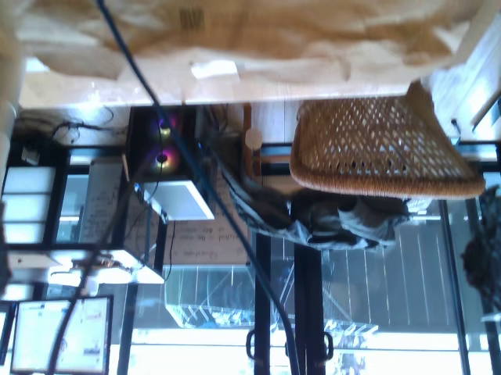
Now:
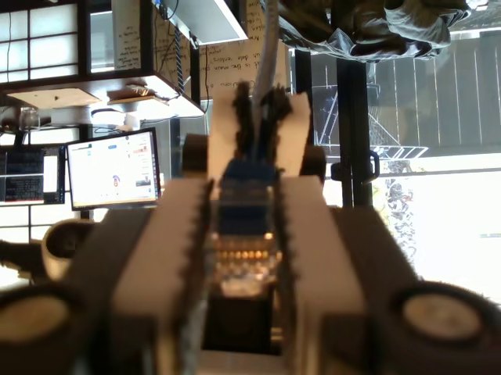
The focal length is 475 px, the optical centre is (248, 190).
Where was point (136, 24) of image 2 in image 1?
[110, 190]
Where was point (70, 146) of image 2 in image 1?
[21, 304]
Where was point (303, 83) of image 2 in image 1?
[262, 255]
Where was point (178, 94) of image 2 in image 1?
[142, 265]
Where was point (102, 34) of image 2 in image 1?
[75, 193]
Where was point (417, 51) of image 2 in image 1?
[367, 244]
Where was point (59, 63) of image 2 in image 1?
[27, 220]
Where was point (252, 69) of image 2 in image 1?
[215, 242]
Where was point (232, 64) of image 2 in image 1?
[197, 235]
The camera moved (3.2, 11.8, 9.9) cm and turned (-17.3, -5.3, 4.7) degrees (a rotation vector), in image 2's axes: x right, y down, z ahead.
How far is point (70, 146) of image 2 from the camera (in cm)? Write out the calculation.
In image 1: (21, 304)
Lens distortion: small
Corrected for the turn = (21, 304) rotated by (17.3, 5.3, -4.7) degrees = (82, 172)
Parallax in y = 172 − 146 = 26 px
Pixels from centre = 172 − 190 = -18 px
Depth = (focal length × move down − pixels from centre × move ahead) ÷ parallax = (475 × 11.8 − (-18) × 9.9) ÷ 26 = (5605 − (-178.2)) ÷ 26 = 5783.2 ÷ 26 = 222.4 cm
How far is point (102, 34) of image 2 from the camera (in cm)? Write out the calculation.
In image 1: (75, 193)
Lens distortion: small
Corrected for the turn = (75, 193) rotated by (17.3, 5.3, -4.7) degrees = (113, 60)
Parallax in y = 60 − 34 = 26 px
Pixels from centre = 60 − 190 = -130 px
Depth = (focal length × move down − pixels from centre × move ahead) ÷ parallax = (475 × 11.8 − (-130) × 9.9) ÷ 26 = (5605 − (-1287)) ÷ 26 = 6892 ÷ 26 = 265.1 cm
